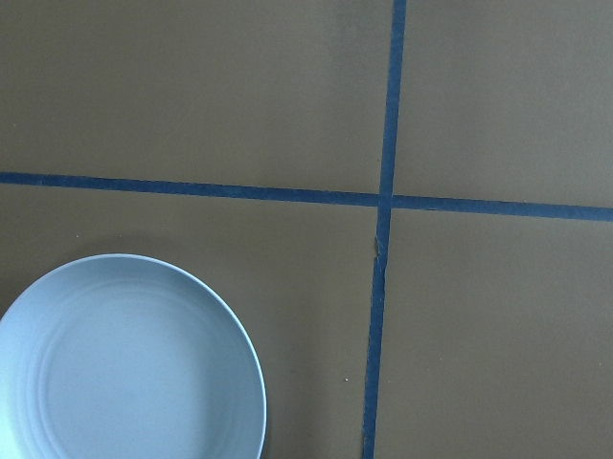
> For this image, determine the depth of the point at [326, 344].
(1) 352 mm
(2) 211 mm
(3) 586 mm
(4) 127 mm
(1) 352 mm
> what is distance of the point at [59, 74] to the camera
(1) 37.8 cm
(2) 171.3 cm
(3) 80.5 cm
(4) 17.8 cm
(1) 37.8 cm
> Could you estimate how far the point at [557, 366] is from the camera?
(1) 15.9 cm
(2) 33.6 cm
(2) 33.6 cm
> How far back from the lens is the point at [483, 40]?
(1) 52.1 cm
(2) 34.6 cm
(2) 34.6 cm
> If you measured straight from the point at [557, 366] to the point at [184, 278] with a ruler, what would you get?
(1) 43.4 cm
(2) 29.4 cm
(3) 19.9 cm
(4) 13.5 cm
(2) 29.4 cm
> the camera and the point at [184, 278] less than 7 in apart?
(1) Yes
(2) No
(2) No
